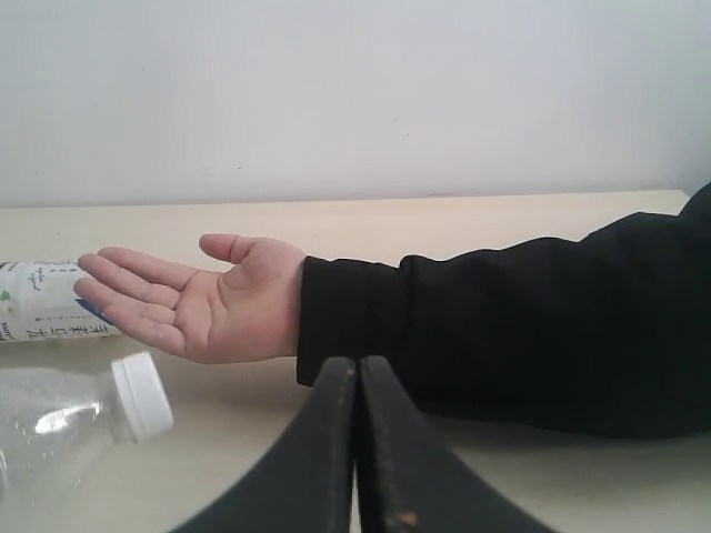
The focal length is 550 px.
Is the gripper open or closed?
The gripper looks closed, with its two dark fingers together.
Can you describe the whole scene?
A person's arm in a black sleeve lies across a pale table with the palm turned up. To the left are a clear bottle with a white cap and a white item with printed writing, both lying on their sides. A plain light wall is behind the table, and dark gripper fingers reach in from the bottom.
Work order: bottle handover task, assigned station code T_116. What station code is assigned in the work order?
T_116
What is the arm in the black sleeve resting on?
The pale tabletop
Which one is deeper in the image, point (211, 459) or point (41, 271)?
point (41, 271)
What distance is point (524, 258) from the camera at?
322mm
depth of point (550, 177) relative to point (348, 61), how much more
106mm
camera to the white-labelled bottle near (39, 303) distance pls
394mm
